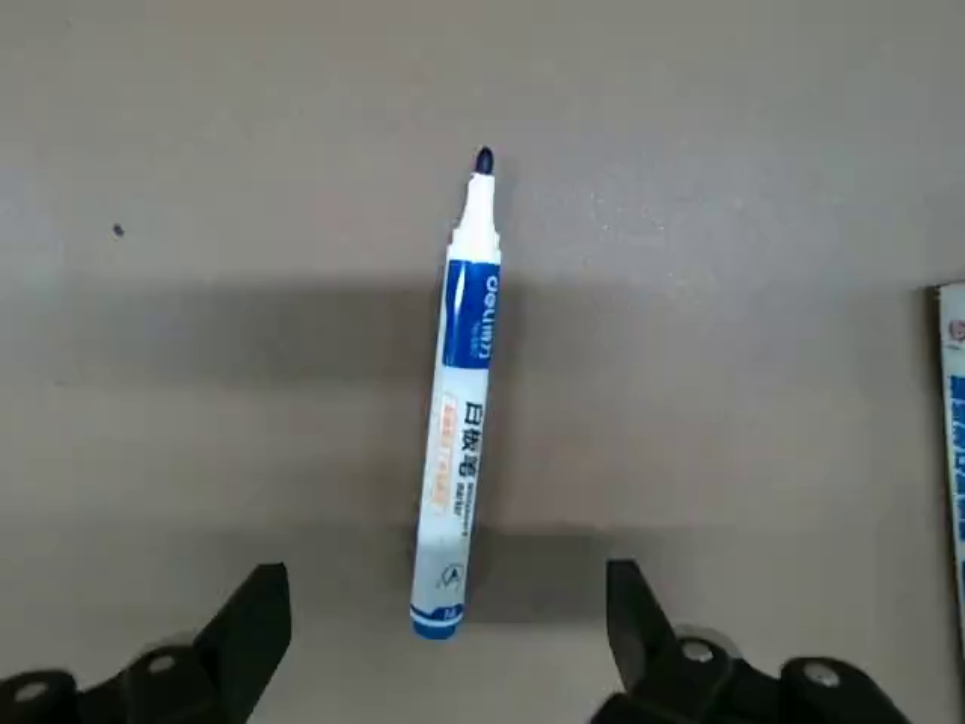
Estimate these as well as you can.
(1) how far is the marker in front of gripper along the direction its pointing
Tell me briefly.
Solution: Approximately 8 mm.
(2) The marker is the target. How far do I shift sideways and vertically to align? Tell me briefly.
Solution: 2 mm to the right and 42 mm up, roughly.
